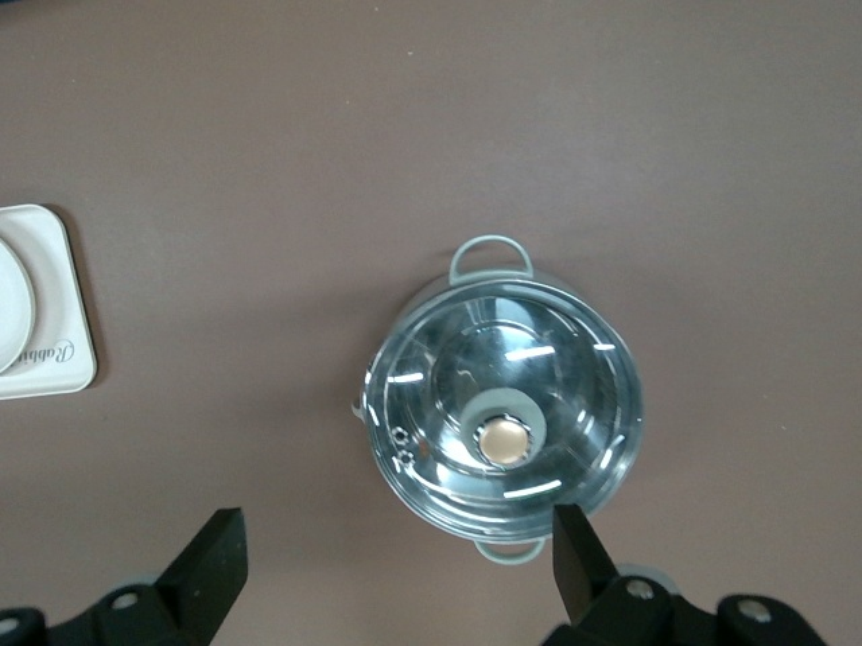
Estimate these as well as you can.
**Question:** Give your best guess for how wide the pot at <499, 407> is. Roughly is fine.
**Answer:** 25 cm.

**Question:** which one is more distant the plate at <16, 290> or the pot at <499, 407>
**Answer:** The plate.

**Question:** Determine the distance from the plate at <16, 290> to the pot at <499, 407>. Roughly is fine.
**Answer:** 58 cm.

